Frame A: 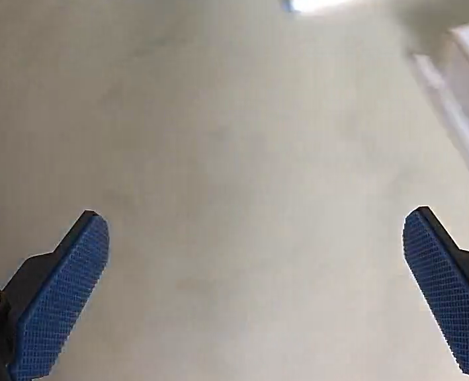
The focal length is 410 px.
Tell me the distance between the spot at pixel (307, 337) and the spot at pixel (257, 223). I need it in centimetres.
Roughly 7.4 cm.
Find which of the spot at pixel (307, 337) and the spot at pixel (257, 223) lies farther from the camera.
Looks like the spot at pixel (257, 223).
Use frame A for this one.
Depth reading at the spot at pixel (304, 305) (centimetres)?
Around 21.4 cm.
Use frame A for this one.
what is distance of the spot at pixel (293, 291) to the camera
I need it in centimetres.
Roughly 21.9 cm from the viewpoint.
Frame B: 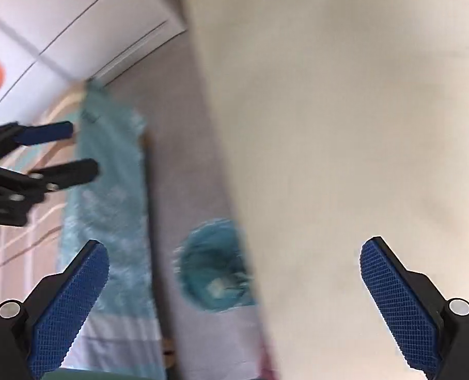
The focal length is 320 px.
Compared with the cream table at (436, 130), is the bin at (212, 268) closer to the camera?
No
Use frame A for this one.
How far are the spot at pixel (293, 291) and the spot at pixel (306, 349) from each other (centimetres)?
roughly 3.4 cm
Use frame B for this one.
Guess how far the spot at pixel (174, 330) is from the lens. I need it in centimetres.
The spot at pixel (174, 330) sits about 107.2 cm away.
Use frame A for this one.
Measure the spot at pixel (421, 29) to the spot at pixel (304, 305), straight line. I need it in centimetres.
Around 23.2 cm, point to point.
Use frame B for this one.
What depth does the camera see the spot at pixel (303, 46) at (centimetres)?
Roughly 27.7 cm from the viewpoint.
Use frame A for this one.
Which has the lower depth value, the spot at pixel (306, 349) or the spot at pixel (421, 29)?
The spot at pixel (306, 349), I think.
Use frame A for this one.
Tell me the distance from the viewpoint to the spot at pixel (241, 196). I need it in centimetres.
The spot at pixel (241, 196) sits about 24.9 cm away.
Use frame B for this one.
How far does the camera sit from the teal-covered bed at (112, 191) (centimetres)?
Its depth is about 106.8 cm.
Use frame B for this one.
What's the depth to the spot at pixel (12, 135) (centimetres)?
Estimated at 24.4 cm.
